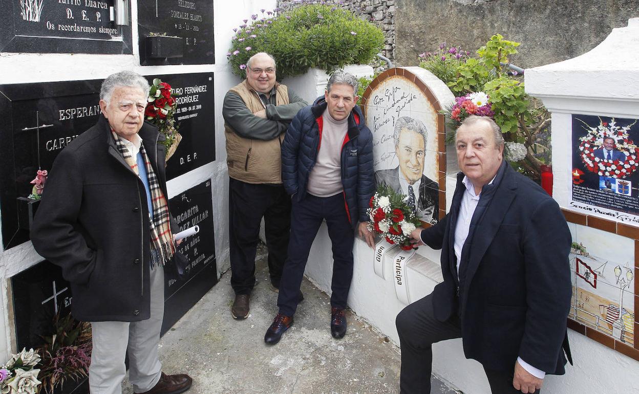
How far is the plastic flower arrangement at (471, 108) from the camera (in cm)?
293.9
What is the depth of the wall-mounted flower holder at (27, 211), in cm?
258.6
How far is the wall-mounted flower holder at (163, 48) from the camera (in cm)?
354.9
